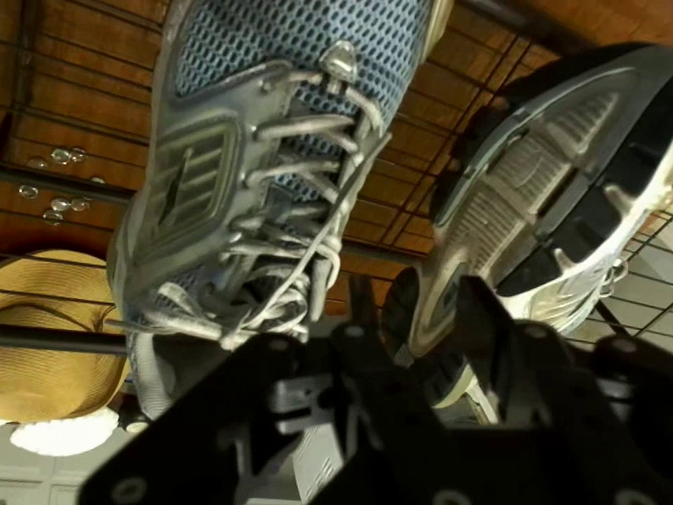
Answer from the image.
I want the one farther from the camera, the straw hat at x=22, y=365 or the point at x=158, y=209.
The straw hat at x=22, y=365 is the more distant one.
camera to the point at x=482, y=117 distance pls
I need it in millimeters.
Close to 293 mm.
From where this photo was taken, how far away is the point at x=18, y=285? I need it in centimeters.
64.0 cm.
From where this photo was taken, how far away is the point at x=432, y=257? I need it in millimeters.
345 mm from the camera.
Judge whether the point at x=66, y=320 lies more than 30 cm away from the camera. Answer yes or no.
Yes
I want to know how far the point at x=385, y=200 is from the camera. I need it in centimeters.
The point at x=385, y=200 sits about 70.6 cm away.
